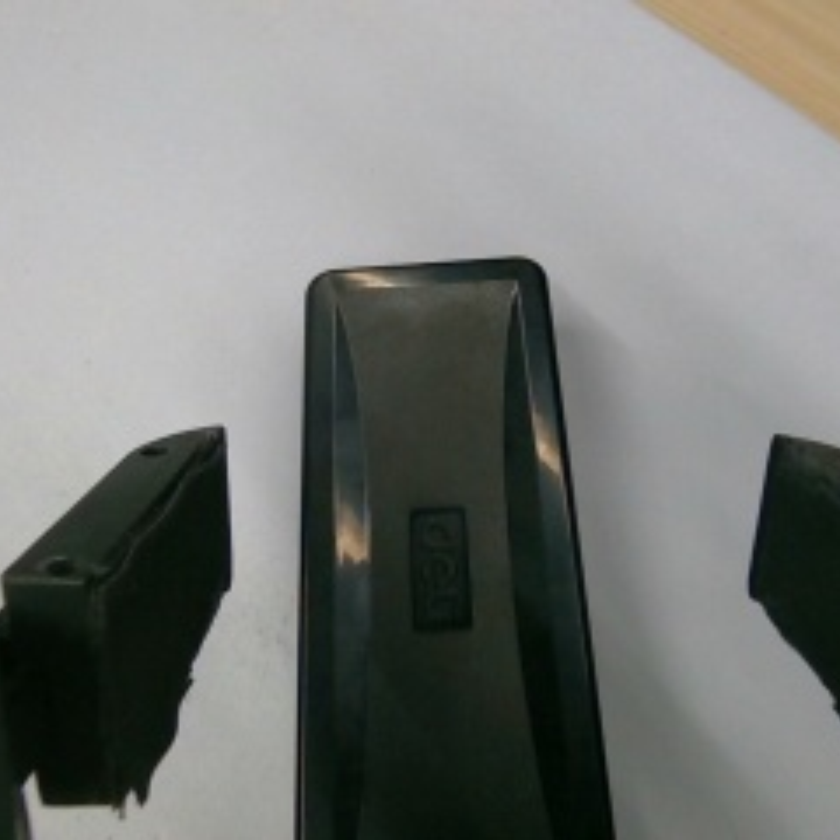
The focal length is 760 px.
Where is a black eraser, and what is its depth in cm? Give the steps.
Position in the image: (446, 526)
Endpoints: (306, 549), (579, 549)
Apparent span = 579 - 306 = 273 px
Actual span ≈ 4.7 cm
Depth = focal length × actual span / apparent span = 760 × 4.7 / 273 = 13.1 cm
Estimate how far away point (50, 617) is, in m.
0.065
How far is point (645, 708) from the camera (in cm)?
14.7
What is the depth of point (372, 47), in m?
0.219
